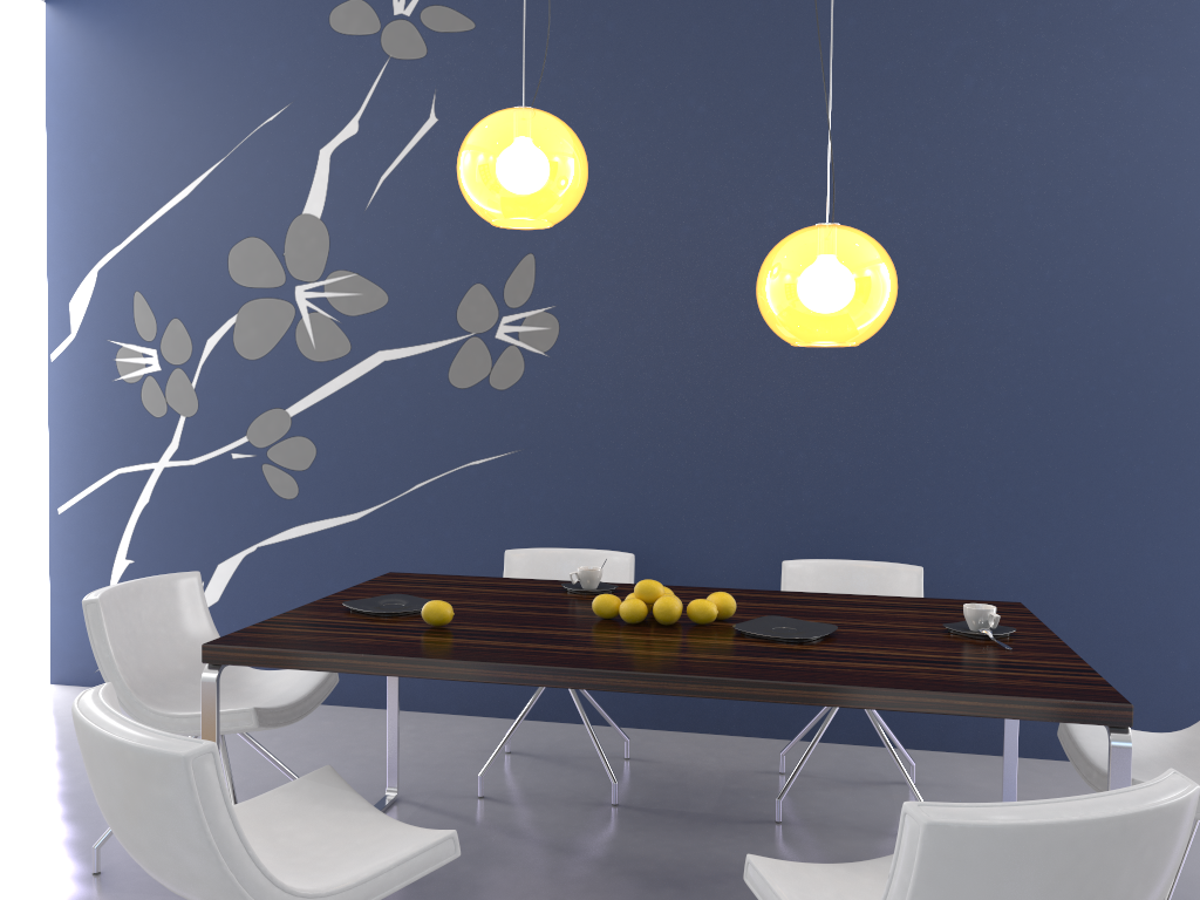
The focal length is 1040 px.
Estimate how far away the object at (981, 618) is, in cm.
269.7
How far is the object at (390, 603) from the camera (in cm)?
292.5
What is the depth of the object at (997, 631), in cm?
270.4
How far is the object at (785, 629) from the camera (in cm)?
267.8
